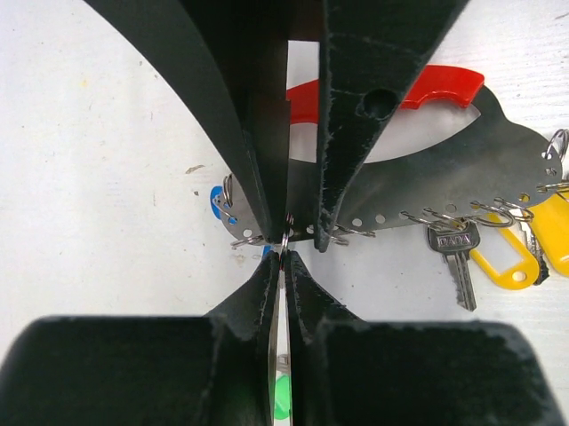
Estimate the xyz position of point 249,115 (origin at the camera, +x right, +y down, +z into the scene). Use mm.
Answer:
(-9, -26, 90)

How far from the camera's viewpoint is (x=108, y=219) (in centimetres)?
26.7

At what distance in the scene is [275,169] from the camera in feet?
0.40

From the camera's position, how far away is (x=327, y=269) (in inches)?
8.27

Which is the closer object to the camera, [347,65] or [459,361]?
[459,361]

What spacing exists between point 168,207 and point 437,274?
0.18m

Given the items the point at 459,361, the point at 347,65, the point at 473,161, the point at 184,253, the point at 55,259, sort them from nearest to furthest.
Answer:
1. the point at 459,361
2. the point at 347,65
3. the point at 473,161
4. the point at 184,253
5. the point at 55,259

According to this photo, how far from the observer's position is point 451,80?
0.17 metres

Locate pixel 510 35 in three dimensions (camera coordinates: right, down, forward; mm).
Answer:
(109, -87, 167)

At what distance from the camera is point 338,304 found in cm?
8.9

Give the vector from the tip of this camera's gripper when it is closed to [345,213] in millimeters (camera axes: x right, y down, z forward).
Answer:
(27, -19, 6)

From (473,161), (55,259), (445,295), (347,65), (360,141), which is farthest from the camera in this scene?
(55,259)

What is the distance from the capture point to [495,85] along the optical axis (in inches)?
6.72

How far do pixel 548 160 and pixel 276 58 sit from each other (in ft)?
0.42

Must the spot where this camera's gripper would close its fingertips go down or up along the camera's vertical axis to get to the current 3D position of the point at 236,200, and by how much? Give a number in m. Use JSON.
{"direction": "up", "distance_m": 0.026}

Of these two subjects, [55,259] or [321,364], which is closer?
[321,364]

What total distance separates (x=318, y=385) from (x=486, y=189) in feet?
0.48

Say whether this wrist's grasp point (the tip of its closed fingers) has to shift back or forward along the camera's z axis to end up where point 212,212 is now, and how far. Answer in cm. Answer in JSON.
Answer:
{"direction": "forward", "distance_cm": 8.3}

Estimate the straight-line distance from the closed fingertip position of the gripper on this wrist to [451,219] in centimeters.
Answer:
7.7

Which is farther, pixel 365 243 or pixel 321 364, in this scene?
pixel 365 243

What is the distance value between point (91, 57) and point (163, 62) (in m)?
0.24

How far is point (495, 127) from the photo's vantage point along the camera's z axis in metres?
0.16

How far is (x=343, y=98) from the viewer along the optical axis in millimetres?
74

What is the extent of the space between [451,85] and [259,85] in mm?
115

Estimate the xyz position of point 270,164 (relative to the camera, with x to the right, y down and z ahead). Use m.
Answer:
(-0.005, -0.017, 0.116)

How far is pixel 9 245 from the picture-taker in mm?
312

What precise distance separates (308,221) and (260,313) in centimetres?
7.7
